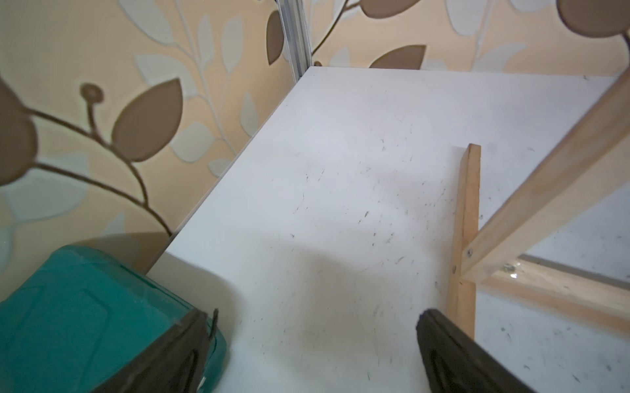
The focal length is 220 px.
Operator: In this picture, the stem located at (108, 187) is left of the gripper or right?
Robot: Confirmed: left.
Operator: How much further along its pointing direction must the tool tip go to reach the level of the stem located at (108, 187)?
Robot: Around 146 mm forward.
